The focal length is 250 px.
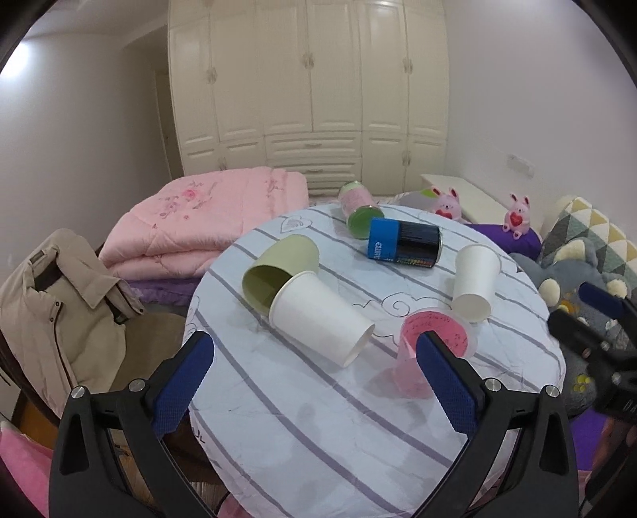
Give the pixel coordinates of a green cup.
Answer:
(278, 270)

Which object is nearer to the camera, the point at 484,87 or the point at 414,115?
the point at 484,87

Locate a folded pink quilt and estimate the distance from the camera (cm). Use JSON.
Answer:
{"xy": [206, 223], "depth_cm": 86.0}

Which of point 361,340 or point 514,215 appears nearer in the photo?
point 361,340

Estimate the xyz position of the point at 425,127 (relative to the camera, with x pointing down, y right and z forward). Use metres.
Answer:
(-1.129, 0.945, 1.685)

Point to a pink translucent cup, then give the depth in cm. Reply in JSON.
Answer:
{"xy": [448, 330], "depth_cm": 18.4}

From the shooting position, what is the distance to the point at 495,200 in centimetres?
124.2

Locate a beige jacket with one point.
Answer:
[59, 310]

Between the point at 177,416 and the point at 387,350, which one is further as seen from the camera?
the point at 387,350

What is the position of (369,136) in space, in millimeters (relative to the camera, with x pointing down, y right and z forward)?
(-1020, 452, 1769)

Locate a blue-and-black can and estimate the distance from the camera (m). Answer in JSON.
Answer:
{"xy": [404, 243], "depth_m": 0.332}

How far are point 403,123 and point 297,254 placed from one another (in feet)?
6.399

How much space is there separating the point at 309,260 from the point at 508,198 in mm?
1494

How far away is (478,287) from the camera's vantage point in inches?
9.37

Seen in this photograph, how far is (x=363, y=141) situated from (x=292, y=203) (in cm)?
107.8

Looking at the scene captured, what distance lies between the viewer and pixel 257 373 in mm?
222

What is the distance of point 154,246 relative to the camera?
0.803 metres

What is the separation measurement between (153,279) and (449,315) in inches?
41.28

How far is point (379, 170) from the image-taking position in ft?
6.352

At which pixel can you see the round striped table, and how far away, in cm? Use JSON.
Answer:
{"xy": [319, 430], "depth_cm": 17.3}

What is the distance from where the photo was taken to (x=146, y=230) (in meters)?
0.812

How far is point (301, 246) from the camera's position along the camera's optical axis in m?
0.304

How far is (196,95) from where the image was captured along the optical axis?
1.517 metres
